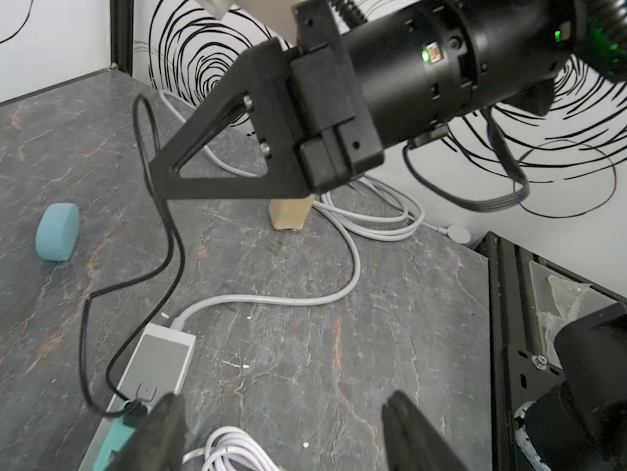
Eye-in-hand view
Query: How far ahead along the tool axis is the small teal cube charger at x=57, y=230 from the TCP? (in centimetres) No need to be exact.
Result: 24 cm
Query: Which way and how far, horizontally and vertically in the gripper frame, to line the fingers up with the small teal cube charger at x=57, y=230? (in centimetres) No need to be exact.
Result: 21 cm left and 11 cm down
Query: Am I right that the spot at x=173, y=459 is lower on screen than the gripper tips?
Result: yes
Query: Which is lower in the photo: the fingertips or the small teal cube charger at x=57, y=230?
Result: the fingertips
